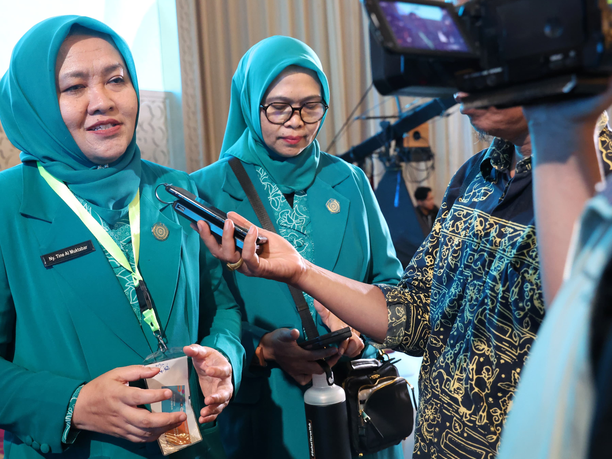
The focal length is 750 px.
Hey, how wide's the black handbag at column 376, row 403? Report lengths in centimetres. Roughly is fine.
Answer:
18 cm
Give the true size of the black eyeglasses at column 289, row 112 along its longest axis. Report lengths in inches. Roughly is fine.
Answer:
5 in
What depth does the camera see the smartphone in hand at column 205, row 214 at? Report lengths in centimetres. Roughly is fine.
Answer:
118 cm
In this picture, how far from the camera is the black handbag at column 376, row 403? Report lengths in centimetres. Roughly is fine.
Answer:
145 cm
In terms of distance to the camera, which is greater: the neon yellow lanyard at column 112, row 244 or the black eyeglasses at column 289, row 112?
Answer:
The black eyeglasses
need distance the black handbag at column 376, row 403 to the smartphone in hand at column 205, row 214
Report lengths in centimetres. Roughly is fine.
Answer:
55 cm
